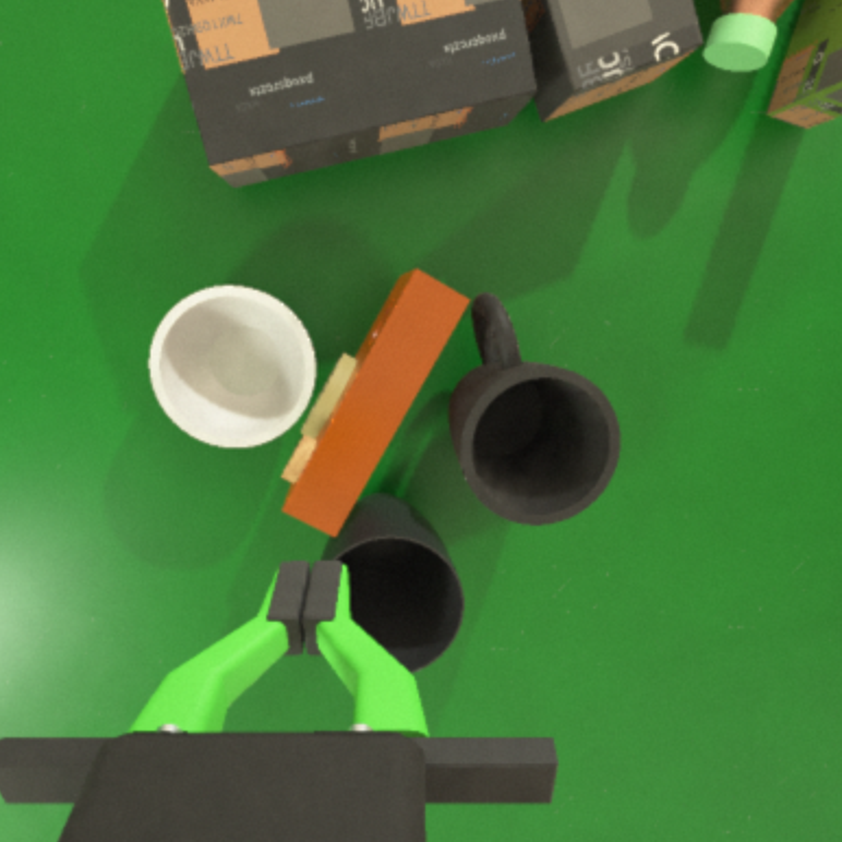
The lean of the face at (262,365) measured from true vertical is 90°.
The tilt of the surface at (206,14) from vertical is 90°.
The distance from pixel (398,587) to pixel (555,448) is 0.12 m.
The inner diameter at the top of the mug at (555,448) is 0.06 m.
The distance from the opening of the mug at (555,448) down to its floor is 0.09 m.
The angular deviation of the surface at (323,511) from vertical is 90°.
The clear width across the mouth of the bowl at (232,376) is 0.07 m.
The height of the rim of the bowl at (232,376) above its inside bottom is 0.04 m.
